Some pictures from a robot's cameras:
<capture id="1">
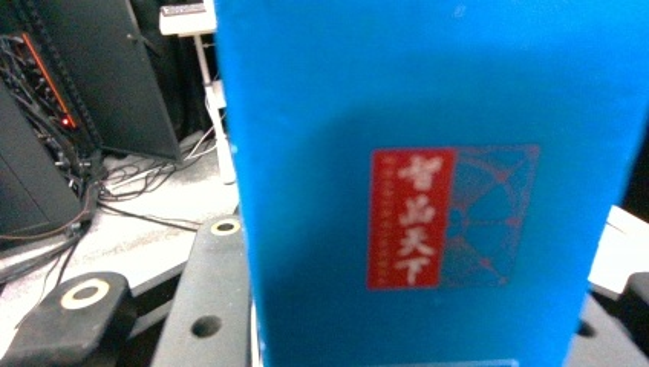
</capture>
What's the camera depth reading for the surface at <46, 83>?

1.48 meters or so.

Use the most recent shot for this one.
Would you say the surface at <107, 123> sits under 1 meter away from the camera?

No.

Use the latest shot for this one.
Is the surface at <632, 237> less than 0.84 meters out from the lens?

Yes.

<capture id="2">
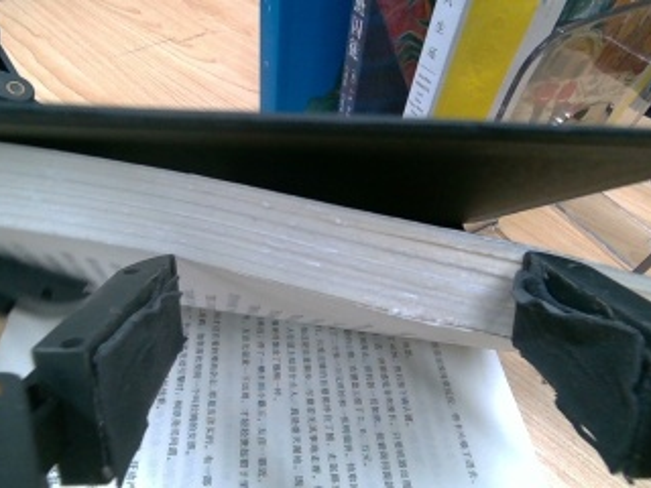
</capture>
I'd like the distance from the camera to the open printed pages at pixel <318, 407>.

It's roughly 0.19 meters from the lens.

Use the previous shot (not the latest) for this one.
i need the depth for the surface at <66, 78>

1.50 meters or so.

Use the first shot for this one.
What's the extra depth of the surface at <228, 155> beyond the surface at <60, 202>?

It's 0.48 meters farther away.

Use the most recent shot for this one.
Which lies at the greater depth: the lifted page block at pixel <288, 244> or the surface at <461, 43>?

The surface at <461, 43> is farther.

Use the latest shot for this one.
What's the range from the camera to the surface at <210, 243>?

Looks like 0.10 meters.

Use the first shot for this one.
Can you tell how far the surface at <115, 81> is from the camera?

Approximately 1.42 meters.

